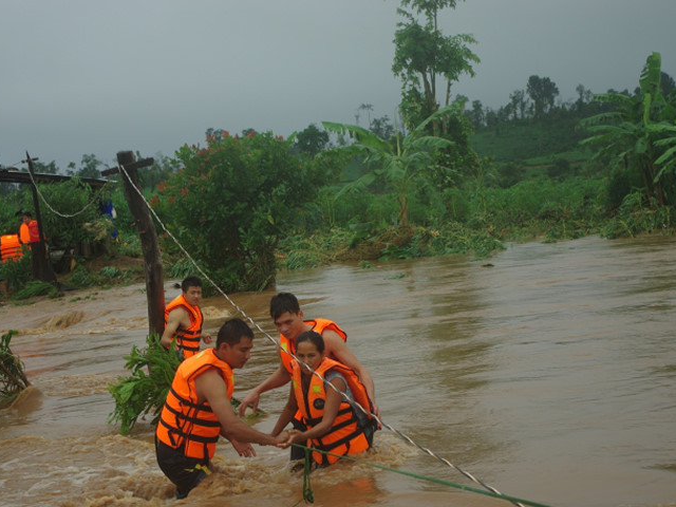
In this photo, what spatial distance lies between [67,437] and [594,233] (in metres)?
20.0

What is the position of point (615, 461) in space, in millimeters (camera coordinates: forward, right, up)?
(4621, 1720, -1288)

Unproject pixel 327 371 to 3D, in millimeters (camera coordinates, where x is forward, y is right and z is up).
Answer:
(4550, -62, -725)

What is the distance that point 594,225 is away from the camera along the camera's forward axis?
78.5 ft

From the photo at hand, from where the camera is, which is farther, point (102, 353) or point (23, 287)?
point (23, 287)

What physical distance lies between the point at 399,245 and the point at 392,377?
15.2 m

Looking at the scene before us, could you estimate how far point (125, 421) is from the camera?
6.39 metres

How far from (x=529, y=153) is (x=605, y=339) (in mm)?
50111

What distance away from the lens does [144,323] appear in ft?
47.3

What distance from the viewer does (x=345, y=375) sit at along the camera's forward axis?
15.1 feet

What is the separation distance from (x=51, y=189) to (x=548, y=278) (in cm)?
1556

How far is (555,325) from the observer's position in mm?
9071

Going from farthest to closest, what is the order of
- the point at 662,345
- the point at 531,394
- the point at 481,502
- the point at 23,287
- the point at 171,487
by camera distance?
the point at 23,287 > the point at 662,345 > the point at 531,394 > the point at 171,487 > the point at 481,502

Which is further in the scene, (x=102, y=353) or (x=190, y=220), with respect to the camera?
(x=190, y=220)

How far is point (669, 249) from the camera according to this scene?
16123 millimetres

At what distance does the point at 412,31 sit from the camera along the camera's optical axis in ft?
106

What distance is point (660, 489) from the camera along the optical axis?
4.11 metres

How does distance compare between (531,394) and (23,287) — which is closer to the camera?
(531,394)

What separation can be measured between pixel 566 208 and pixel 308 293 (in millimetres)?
14436

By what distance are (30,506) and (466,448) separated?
3104mm

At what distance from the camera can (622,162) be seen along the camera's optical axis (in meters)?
24.7

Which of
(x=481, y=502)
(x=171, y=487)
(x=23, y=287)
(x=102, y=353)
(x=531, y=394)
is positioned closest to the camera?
(x=481, y=502)

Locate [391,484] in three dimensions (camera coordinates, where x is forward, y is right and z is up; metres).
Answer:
(4.71, 0.34, -1.47)
